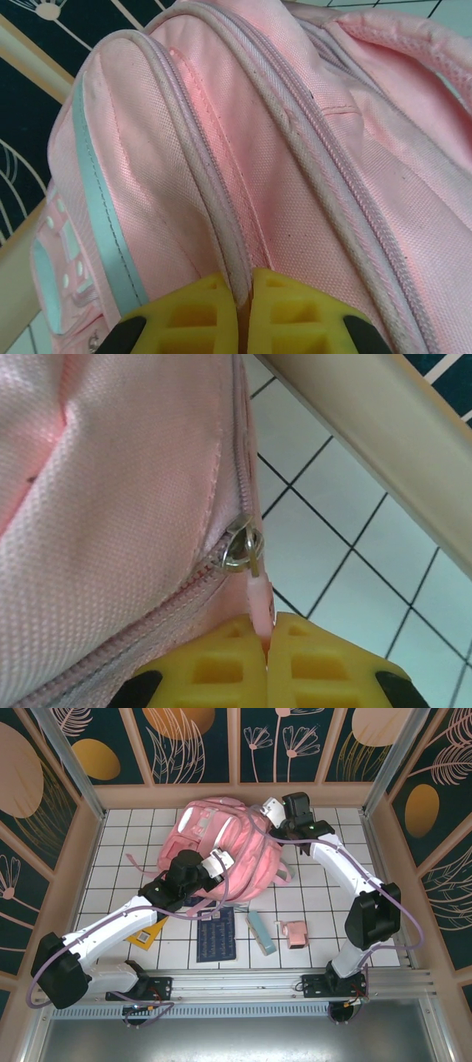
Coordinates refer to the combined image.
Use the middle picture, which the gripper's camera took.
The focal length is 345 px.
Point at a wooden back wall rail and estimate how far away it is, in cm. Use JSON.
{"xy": [399, 410], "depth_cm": 38.4}
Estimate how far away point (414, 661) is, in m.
0.379
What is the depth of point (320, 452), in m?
0.411
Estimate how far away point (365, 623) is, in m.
0.368
